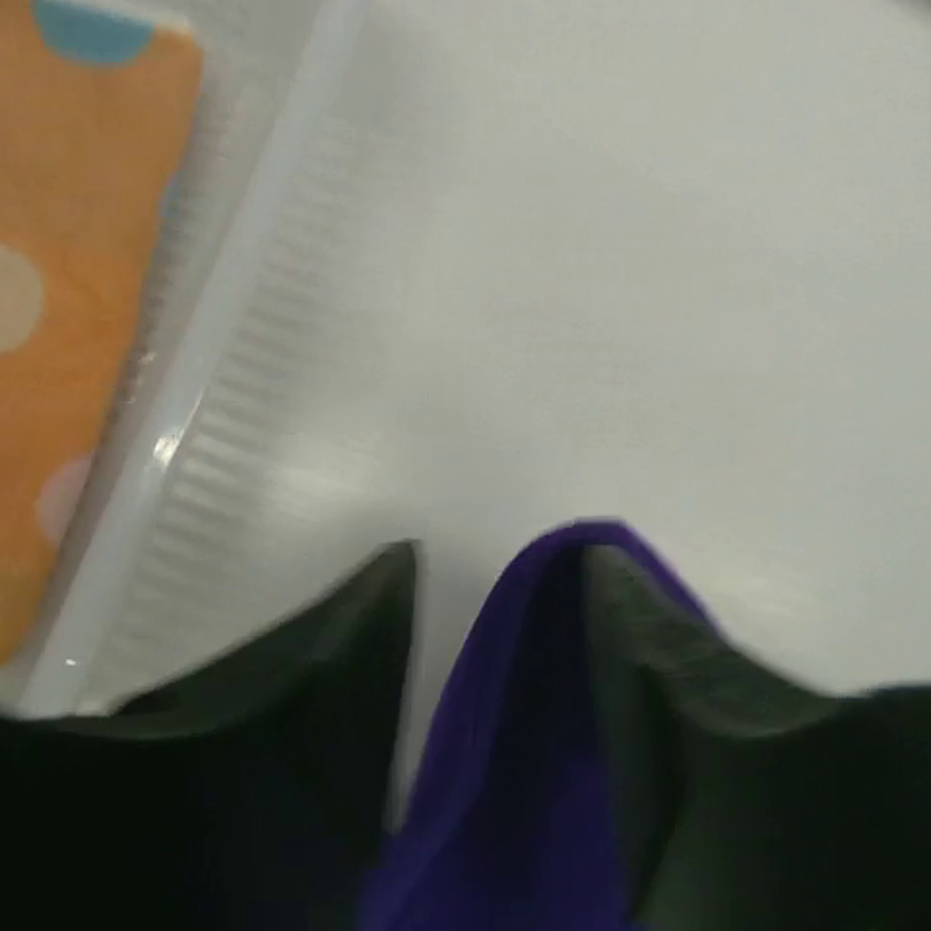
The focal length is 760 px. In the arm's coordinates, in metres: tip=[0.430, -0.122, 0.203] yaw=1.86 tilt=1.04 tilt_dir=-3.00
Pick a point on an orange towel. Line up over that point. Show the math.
Orange towel: pixel (49, 111)
Where the gripper would land: (413, 570)
Error right in the picture ≈ -0.142 m
Error up in the picture ≈ 0.171 m
Picture right, in the arm's axes = (cos(yaw), sin(yaw)) = (cos(1.86), sin(1.86)) = (-0.285, 0.958)
Picture up, in the arm's axes = (-sin(yaw), cos(yaw)) = (-0.958, -0.285)
Move = error right * picture right + error up * picture up = -0.142 * (-0.285, 0.958) + 0.171 * (-0.958, -0.285) = (-0.123, -0.185) m
Goal = tip + move = (0.430, -0.122) + (-0.123, -0.185) = (0.307, -0.307) m
Length of the move = sqrt((-0.123)^2 + (-0.185)^2) = 0.222 m
Lined up already (within 0.02 m)? 0.222 >= 0.02, so no
